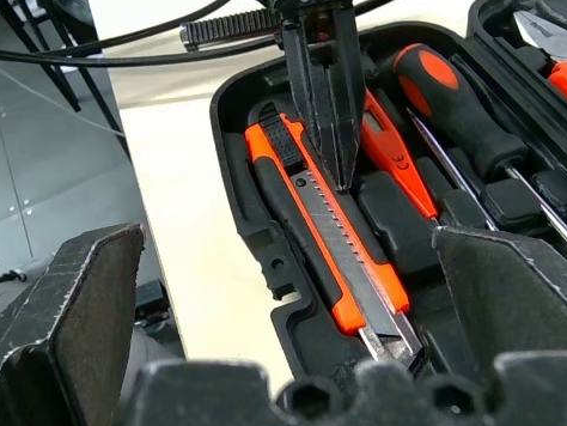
Point (32,207) has a depth from the camera of 124.9 centimeters.
The estimated depth of point (107,285) from the camera is 7.6 centimeters.
The distance from point (488,212) to point (314,145) is 7.8 centimeters.
As for point (141,129) and point (225,25), the farther away is point (141,129).
The scene depth at point (488,212) is 20.0 centimeters.
